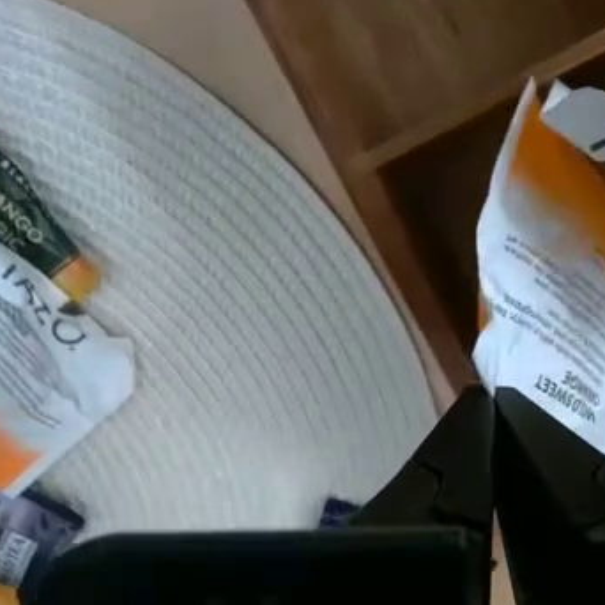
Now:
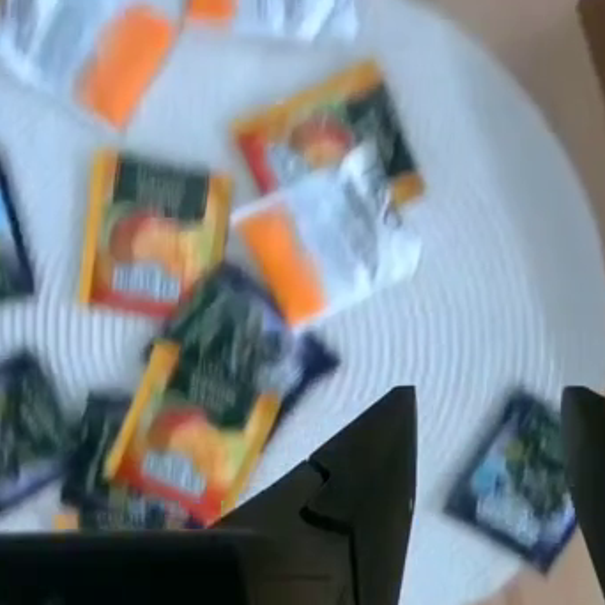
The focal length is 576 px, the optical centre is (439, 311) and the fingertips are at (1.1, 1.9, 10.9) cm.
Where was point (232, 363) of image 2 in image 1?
out of view
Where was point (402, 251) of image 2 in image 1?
[101, 370]
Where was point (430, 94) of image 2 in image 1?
[59, 130]
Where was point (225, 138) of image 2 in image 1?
out of view
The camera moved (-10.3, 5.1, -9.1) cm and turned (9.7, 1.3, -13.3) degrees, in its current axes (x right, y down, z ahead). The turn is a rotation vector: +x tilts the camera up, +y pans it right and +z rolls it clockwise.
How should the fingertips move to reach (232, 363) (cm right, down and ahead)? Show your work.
In image 1: out of view, so can't triangulate
Depth by eye ≈ 27.8 cm
Right of the camera = (x - centre x) × depth / focal length = (232 - 439) × 27.8 / 576 = -10.0 cm
Down from the camera = (y - centre y) × depth / focal length = (363 - 311) × 27.8 / 576 = 2.5 cm
Offset = (right, down, depth) - fingertips = (-10.0, 2.5, 27.8) - (1.1, 1.9, 10.9) = (-11.1, 0.6, 16.9) cm
Between the fingers? no
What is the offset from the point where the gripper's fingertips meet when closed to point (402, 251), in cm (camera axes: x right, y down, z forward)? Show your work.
In image 1: (101, 370)
Lens distortion: small
Corrected for the turn = (101, 370) rotated by (-9.7, -1.3, 13.3) degrees = (60, 387)
Shift in x = 60 - 402 = -342 px
Pixels from centre = 60 - 439 = -379 px
Depth = (focal length × move right - pixels from centre × move ahead) / shift = (576 × (-10.3) - (-379) × (-9.1)) / (-342) = (-5932.8 - 3448.9) / (-342) = -9381.7 / (-342) = 27.4 cm
Right of the camera = (x - centre x) × depth / focal length = (402 - 439) × 27.4 / 576 = -1.8 cm
Down from the camera = (y - centre y) × depth / focal length = (251 - 311) × 27.4 / 576 = -2.9 cm
Offset = (right, down, depth) - fingertips = (-1.8, -2.9, 27.4) - (1.1, 1.9, 10.9) = (-2.9, -4.8, 16.5) cm
Between the fingers? no
